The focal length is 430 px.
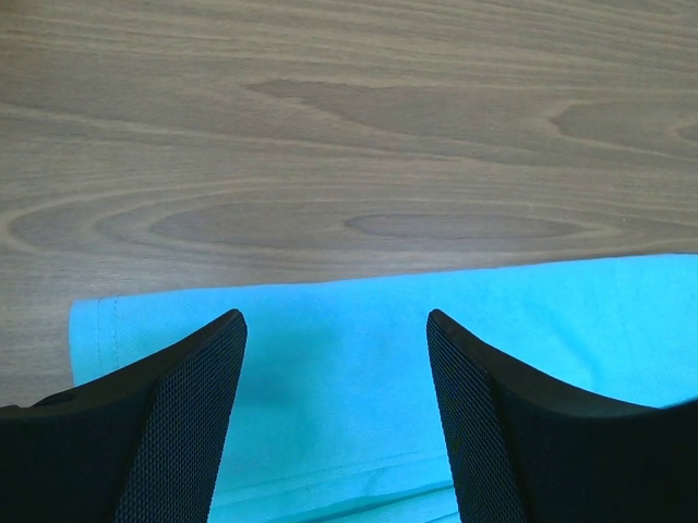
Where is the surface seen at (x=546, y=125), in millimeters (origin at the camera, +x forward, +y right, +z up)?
(271, 125, 90)

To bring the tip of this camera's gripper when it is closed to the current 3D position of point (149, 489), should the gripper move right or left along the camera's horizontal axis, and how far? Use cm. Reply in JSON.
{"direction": "left", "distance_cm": 3.3}

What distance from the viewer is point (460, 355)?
0.349 feet

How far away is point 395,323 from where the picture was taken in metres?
0.221

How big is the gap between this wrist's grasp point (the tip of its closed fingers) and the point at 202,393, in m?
0.054

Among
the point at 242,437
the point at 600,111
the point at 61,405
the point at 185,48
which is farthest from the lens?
the point at 600,111

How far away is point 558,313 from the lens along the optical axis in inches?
9.72

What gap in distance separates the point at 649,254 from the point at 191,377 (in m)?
0.297

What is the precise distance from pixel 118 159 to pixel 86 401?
6.38 inches

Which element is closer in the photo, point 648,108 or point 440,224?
point 440,224

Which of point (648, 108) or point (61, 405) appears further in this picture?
point (648, 108)

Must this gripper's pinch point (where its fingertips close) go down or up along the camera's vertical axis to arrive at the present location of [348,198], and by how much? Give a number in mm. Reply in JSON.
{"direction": "up", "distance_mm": 55}

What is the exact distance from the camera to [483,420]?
88 mm

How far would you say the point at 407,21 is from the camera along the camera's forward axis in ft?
0.836

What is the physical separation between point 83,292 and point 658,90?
0.383 metres

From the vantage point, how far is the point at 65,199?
0.633ft

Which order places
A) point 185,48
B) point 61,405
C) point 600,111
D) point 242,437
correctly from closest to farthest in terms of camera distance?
point 61,405, point 242,437, point 185,48, point 600,111

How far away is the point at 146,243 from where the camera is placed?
0.199m

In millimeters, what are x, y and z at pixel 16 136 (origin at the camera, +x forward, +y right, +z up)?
(191, -152, 59)

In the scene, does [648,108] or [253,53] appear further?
[648,108]

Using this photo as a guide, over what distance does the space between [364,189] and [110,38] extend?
0.146 meters

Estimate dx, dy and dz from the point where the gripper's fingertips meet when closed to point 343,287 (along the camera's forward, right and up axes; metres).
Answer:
(0.066, 0.002, 0.009)

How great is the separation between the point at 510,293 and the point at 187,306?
170 millimetres

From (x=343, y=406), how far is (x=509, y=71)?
228 mm

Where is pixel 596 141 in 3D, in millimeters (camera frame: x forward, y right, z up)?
(280, 162, 83)

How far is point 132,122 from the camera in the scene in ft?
0.673

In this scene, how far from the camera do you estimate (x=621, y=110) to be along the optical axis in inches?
11.41
